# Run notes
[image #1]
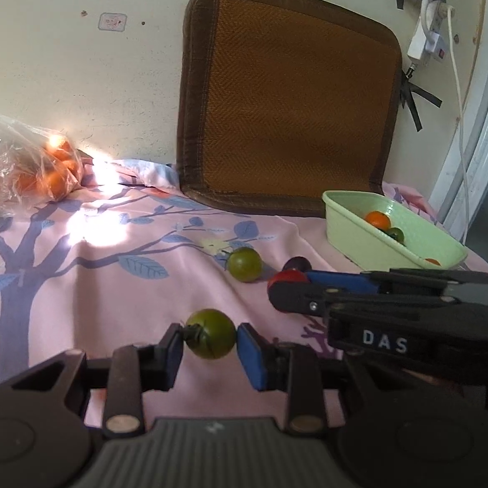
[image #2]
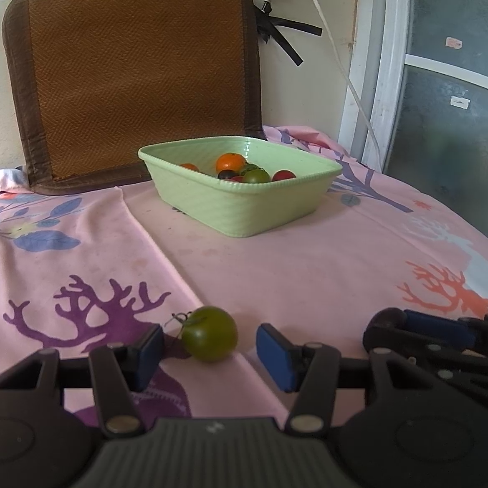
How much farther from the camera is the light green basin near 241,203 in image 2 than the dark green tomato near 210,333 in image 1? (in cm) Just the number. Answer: 9.0
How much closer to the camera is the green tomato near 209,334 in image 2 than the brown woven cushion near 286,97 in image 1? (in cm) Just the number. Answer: 23.8
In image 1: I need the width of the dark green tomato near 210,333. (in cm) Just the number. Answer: 2.1
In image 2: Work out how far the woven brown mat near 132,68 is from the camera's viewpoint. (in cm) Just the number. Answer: 35.6
